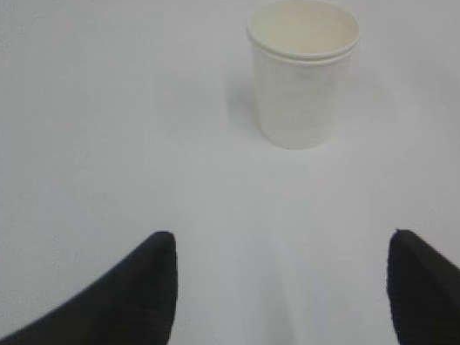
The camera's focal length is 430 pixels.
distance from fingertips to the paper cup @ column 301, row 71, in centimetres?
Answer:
15.4 centimeters
